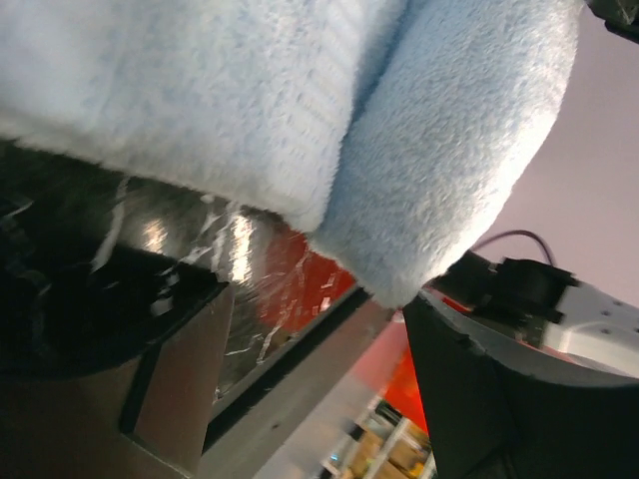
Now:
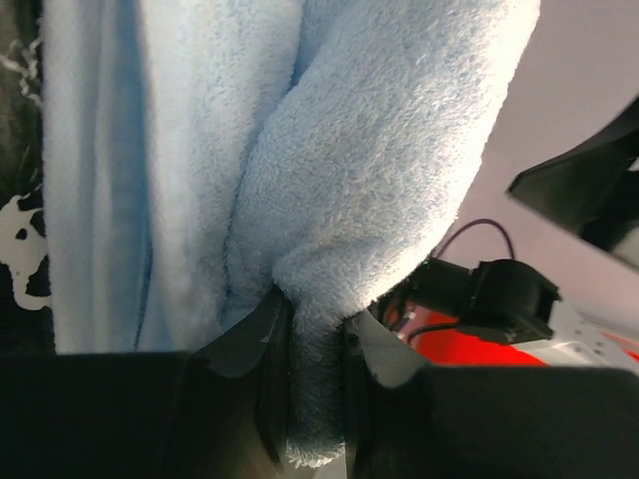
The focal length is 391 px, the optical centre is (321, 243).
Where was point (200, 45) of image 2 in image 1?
out of view
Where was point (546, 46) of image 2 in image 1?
[593, 76]
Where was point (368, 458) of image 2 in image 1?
on the gripper
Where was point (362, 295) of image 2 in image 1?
moved
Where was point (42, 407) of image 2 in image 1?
on the gripper
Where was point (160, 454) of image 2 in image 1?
on the gripper
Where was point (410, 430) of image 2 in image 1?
on the gripper
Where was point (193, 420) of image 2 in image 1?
on the gripper
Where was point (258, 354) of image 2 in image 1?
on the gripper
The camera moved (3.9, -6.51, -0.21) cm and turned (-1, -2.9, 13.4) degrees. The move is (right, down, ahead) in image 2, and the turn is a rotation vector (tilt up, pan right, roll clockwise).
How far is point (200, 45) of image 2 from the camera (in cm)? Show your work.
Same point in image 1: out of view, so can't triangulate
Estimated depth ≈ 10.1 cm
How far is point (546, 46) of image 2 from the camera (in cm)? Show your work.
Same point in image 1: (593, 76)
Lens distortion: small
Without the rotation = (593, 76) rotated by (1, 2.9, -13.4) degrees = (576, -2)
Shift in y = -2 − 46 = -48 px
Pixels from centre = -2 − 243 = -245 px
Depth = (focal length × move down − pixels from centre × move ahead) / shift = (391 × (-6.51) − (-245) × (-0.21)) / (-48) = (-2545.41 − 51.45) / (-48) = -2596.86 / (-48) = 54.1 cm
